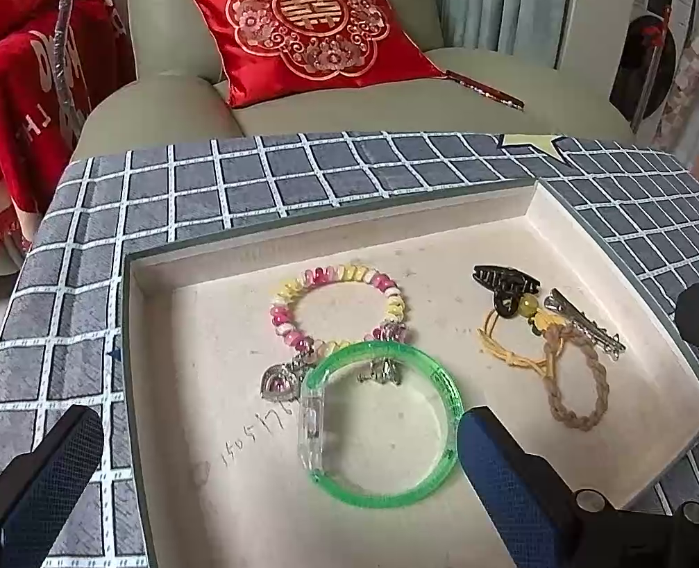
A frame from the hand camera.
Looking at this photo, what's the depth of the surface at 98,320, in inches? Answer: 8.6 in.
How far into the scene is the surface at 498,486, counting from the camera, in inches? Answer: 3.4 in.
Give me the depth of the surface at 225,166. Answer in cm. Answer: 33.8 cm.
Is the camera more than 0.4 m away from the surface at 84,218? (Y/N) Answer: N.
